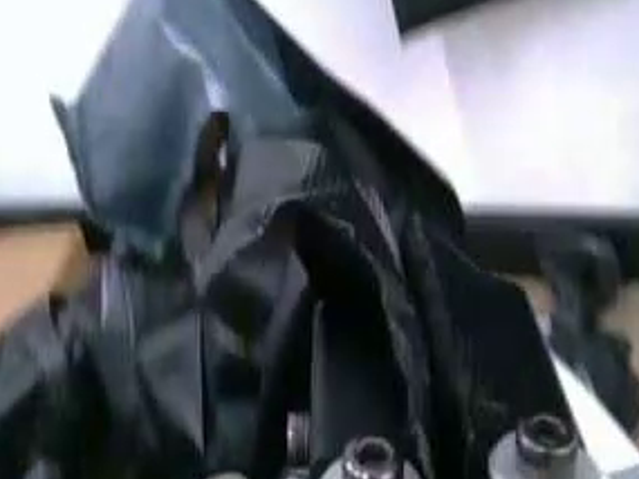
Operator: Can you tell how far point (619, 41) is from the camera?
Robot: 43.5 centimeters.
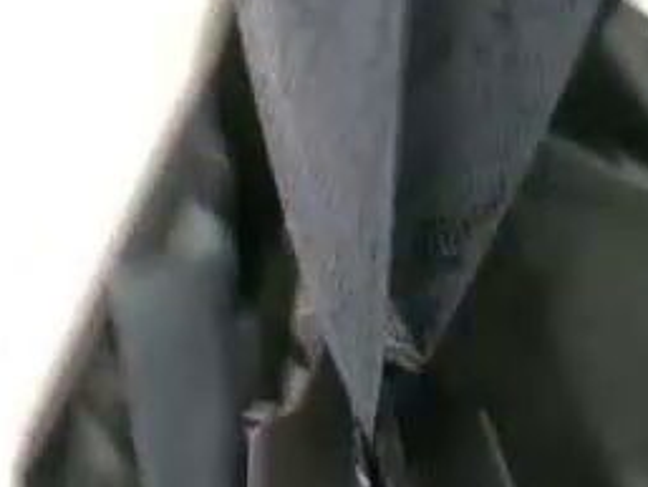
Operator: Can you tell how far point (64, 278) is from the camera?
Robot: 32.8 centimeters.
